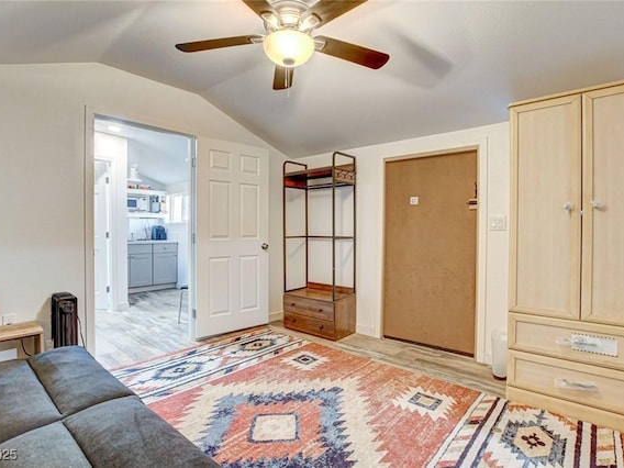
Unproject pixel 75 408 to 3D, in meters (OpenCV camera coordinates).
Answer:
(-0.92, 0.67, 1.34)

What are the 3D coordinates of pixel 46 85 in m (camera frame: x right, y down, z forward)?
(-2.00, -1.12, 2.62)

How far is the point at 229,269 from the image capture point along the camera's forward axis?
12.3 feet

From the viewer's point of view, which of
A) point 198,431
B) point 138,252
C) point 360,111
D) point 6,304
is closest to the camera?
point 198,431

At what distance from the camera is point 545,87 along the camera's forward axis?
2.47 metres

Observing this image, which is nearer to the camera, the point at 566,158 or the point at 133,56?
the point at 566,158

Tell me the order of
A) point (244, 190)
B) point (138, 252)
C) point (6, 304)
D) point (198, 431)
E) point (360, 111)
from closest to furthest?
point (198, 431), point (6, 304), point (360, 111), point (244, 190), point (138, 252)

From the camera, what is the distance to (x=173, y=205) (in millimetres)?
6804

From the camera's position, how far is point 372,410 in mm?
2219

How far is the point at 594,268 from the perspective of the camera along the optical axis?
6.88ft

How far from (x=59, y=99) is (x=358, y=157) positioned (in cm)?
276

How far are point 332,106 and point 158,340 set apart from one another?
9.53 ft

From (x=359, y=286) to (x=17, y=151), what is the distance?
3.24m

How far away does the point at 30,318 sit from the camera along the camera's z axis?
2.57m

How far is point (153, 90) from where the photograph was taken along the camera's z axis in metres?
3.20

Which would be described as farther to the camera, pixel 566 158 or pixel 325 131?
pixel 325 131

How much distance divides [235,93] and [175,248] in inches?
164

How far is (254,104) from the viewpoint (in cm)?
348

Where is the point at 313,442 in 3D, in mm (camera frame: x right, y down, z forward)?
(8, 1115, 1880)

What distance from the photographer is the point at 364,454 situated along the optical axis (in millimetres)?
1789

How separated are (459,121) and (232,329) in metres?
3.01

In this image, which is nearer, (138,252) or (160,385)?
(160,385)

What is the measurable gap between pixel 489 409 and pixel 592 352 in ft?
2.27
